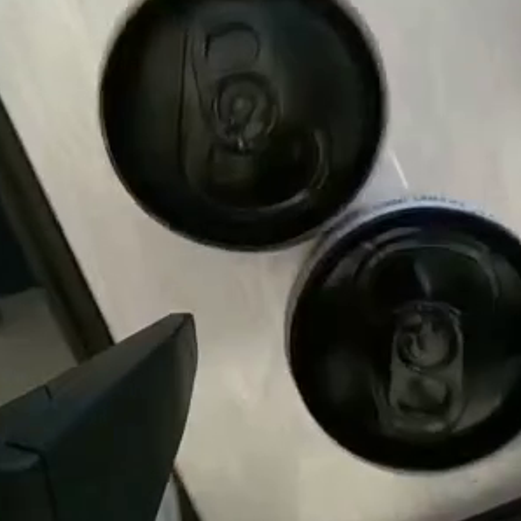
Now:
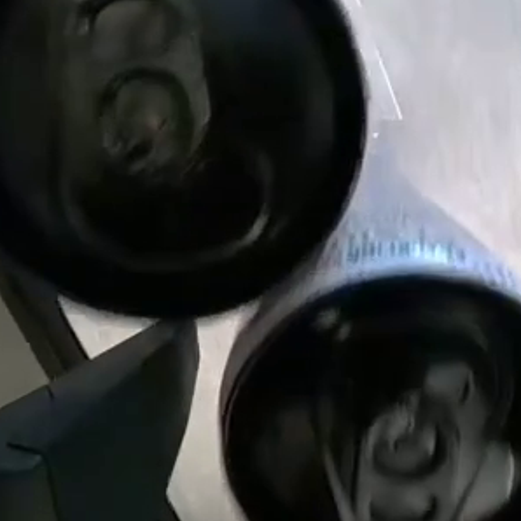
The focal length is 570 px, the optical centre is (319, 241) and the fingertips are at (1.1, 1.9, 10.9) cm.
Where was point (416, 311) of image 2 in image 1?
[428, 237]
